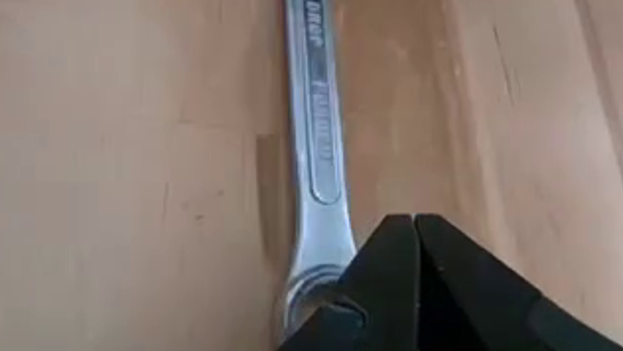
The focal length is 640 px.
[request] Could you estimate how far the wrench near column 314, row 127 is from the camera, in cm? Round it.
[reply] Around 14 centimeters.
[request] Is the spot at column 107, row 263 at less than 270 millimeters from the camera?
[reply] yes
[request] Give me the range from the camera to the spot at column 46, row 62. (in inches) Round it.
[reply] That's 5 inches.
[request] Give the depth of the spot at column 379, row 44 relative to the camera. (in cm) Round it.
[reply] Maybe 16 centimeters.
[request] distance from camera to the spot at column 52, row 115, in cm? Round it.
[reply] It's 12 centimeters away.
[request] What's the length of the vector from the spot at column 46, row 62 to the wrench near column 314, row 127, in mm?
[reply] Just about 55 millimeters.
